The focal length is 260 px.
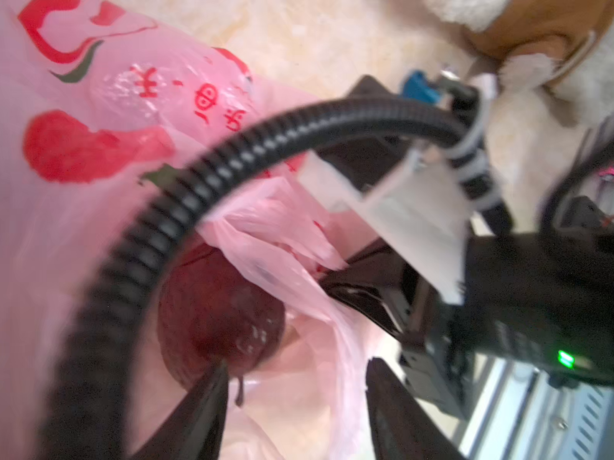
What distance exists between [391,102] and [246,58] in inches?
8.82

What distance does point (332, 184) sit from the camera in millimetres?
106

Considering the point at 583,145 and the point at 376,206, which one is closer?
the point at 376,206

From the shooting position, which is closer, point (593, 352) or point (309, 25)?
point (593, 352)

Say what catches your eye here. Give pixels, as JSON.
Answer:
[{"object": "apple", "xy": [218, 314]}, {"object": "black cable hose", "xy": [139, 246]}]

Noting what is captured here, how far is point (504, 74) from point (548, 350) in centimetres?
31.9

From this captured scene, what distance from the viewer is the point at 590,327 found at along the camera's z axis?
9.9 cm

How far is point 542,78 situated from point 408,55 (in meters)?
0.150

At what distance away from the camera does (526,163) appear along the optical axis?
317mm

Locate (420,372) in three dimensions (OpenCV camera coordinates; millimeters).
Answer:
(53, 63, 125)

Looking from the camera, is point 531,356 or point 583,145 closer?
point 531,356

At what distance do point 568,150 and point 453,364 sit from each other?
37.4cm

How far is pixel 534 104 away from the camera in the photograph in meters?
0.345

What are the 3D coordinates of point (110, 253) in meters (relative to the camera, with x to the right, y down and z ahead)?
(-0.040, 0.005, 0.050)

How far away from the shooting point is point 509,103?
330 millimetres

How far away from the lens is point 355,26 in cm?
28.6

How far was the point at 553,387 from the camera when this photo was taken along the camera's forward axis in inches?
10.02

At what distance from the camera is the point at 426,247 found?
0.112 metres
